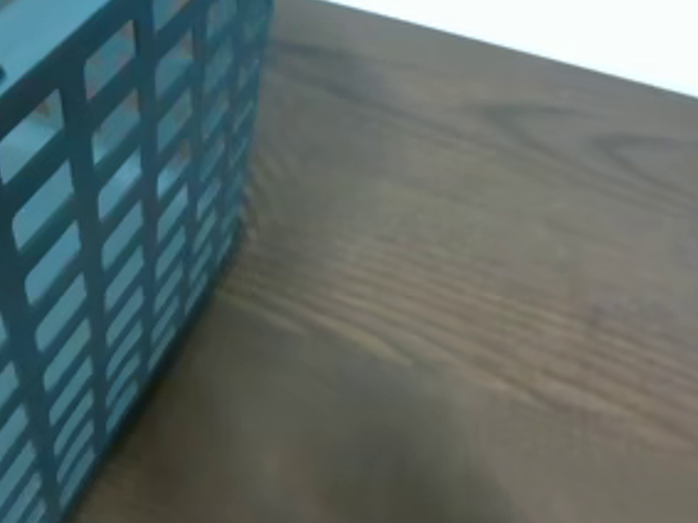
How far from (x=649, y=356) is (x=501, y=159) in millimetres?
177

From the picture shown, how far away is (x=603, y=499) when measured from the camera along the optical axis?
0.40 m

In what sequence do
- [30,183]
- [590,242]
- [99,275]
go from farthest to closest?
[590,242] → [99,275] → [30,183]

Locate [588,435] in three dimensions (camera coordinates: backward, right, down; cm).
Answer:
(-42.2, 12.6, 9.2)

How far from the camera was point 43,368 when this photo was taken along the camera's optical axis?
24.5 cm

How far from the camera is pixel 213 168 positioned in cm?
33.8

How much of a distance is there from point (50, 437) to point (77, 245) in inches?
3.08

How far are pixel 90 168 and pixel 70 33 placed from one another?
2.63 inches

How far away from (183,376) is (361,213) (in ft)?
0.53

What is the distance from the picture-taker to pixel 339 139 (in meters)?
0.56

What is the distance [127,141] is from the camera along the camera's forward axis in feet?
0.77

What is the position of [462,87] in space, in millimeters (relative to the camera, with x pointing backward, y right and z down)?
(-618, 87, -134)

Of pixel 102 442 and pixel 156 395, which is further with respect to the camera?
pixel 156 395

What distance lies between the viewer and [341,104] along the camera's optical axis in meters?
0.58

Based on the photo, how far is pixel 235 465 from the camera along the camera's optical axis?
389 millimetres

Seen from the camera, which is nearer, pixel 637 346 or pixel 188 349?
pixel 188 349

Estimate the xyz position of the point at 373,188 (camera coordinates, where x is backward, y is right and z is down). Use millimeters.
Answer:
(-530, 16, -48)

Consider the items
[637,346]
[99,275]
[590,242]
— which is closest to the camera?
[99,275]

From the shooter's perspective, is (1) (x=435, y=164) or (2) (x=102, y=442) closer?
(2) (x=102, y=442)

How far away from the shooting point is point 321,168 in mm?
537

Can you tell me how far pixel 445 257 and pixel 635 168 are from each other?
0.18 m

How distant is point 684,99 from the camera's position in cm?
63.8

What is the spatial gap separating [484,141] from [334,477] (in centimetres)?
28.7
